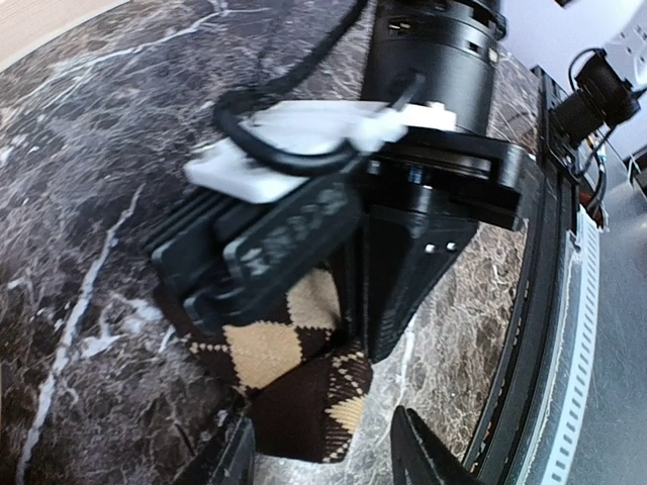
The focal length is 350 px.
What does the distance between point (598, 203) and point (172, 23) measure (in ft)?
1.747

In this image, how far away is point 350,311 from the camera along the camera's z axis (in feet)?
0.474

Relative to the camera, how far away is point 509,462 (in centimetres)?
17.7

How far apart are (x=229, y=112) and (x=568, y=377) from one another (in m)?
0.304

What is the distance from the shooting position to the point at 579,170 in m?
0.352

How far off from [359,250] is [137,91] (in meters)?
0.177

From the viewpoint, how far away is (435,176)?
0.112 metres

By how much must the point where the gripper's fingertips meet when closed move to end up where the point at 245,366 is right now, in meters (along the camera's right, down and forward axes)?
(-0.032, 0.000, 0.048)

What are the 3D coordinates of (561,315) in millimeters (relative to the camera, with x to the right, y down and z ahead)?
(213, 62, 243)

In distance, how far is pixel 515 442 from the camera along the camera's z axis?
0.185 meters

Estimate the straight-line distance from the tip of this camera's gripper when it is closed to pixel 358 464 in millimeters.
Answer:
88

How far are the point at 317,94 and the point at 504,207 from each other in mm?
180

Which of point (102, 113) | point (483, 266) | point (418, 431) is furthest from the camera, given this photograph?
point (483, 266)

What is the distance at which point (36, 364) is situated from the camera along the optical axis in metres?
0.118

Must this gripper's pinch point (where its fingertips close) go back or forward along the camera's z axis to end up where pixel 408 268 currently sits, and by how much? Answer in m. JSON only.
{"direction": "forward", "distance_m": 0.029}

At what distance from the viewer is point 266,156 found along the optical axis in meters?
0.069

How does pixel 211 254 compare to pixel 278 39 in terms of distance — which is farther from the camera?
pixel 278 39

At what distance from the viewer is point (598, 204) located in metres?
0.359

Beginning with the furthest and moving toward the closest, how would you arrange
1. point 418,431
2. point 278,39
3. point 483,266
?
point 278,39
point 483,266
point 418,431

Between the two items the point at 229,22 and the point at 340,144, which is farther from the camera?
the point at 229,22

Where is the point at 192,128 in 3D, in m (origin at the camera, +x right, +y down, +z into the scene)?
(-0.074, -0.070, 0.194)

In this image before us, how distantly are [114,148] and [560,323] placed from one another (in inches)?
13.88

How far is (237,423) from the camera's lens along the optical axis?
0.079 metres

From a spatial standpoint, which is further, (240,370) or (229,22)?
(229,22)

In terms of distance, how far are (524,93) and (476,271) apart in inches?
13.58

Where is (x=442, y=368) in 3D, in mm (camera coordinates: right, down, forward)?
(76, 74, 189)

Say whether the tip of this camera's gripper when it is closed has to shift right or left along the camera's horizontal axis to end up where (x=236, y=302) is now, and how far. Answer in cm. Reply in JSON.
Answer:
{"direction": "left", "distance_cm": 1.9}
